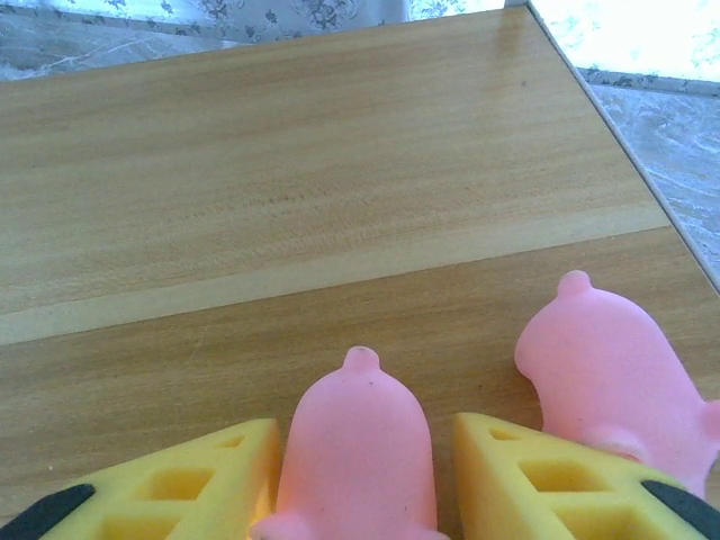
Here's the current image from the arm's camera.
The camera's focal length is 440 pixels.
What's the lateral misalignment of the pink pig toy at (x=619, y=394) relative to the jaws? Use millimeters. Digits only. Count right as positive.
+47
